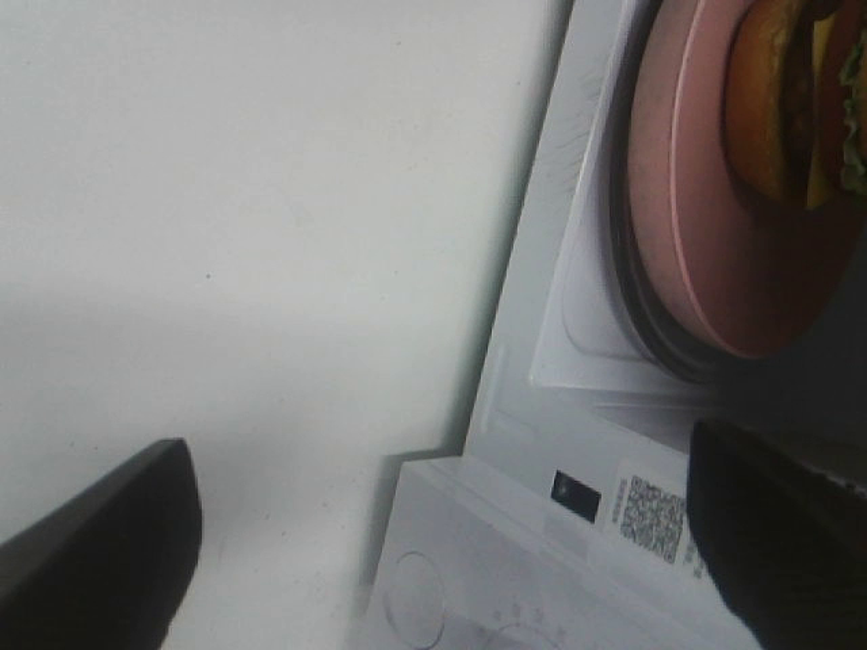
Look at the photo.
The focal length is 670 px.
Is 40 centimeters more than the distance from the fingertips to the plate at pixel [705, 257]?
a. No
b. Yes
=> b. Yes
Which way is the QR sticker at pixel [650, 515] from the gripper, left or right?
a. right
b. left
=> a. right
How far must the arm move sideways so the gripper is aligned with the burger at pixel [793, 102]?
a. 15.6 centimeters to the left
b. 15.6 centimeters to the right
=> b. 15.6 centimeters to the right
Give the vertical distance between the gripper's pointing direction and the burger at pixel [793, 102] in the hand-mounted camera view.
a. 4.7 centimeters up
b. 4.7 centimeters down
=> a. 4.7 centimeters up
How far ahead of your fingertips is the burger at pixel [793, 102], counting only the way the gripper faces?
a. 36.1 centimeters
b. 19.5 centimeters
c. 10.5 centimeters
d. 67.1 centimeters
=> b. 19.5 centimeters
